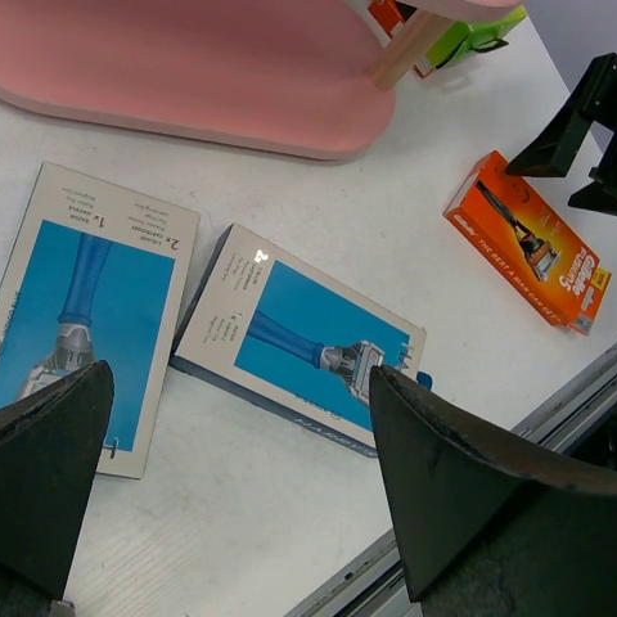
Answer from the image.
* **left or right the wooden post located at <426, 26>:** right
* **axial distance tip to the wooden post located at <426, 26>:** 0.364 meters
